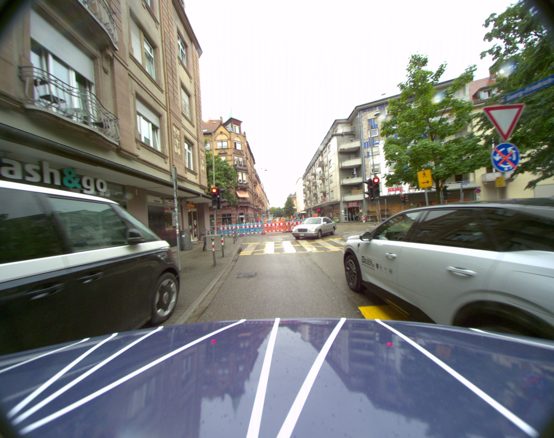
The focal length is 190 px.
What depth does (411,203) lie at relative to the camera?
2733 cm

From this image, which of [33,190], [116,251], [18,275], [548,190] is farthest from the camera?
[548,190]

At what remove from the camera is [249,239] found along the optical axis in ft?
52.0

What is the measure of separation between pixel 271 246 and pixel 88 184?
26.3 feet

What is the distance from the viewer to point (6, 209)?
1445 millimetres

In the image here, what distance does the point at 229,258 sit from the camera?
27.1 ft

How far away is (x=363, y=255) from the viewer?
333 cm

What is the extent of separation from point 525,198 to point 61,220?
37.6 meters

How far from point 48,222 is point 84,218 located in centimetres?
34

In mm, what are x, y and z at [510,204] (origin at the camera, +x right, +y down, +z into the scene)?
(27824, -2034, 23282)

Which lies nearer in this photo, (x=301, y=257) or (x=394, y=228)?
(x=394, y=228)

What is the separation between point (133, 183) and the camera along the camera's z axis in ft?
21.1

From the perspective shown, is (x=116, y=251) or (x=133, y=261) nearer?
(x=116, y=251)

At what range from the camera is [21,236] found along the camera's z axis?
1.43m

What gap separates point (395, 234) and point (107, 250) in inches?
145

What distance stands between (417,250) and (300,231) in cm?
1090

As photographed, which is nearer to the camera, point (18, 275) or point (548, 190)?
point (18, 275)

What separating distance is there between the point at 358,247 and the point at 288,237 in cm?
1217

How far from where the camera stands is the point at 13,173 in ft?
12.3

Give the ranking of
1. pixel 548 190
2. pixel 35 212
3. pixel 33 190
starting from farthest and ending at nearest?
pixel 548 190, pixel 33 190, pixel 35 212

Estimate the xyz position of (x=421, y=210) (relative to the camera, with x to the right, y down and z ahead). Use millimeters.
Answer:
(19831, -1432, 26909)

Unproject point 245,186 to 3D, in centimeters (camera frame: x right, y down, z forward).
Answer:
(-640, -678, 3800)

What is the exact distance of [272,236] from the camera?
690 inches
